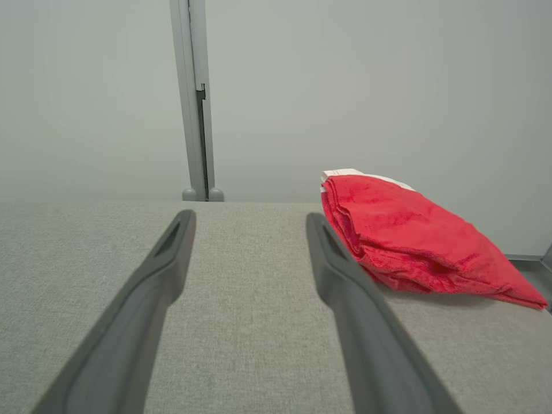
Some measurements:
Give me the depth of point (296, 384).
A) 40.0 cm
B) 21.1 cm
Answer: B) 21.1 cm
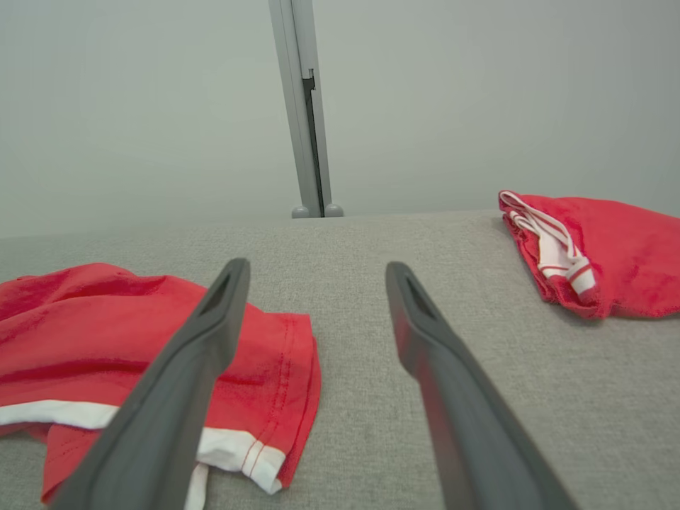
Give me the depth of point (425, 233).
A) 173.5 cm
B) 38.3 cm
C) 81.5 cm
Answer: B) 38.3 cm
